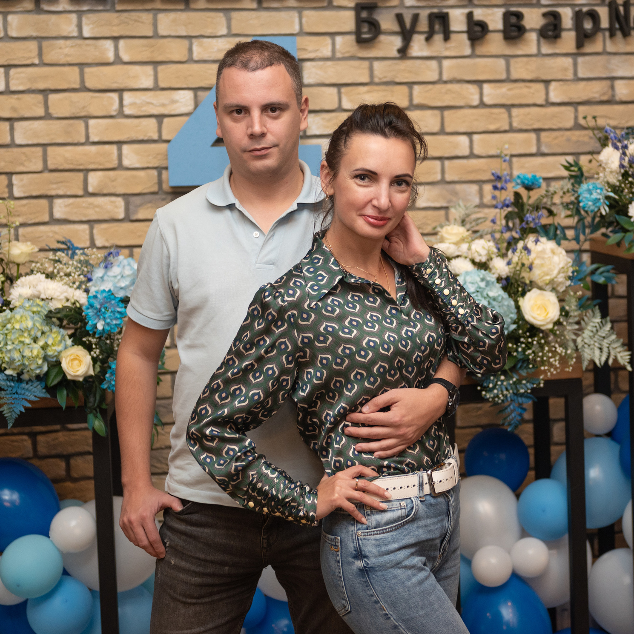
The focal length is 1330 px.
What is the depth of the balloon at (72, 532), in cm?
337.4
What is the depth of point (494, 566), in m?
2.97
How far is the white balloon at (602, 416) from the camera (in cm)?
376.0
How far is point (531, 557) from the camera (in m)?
3.62
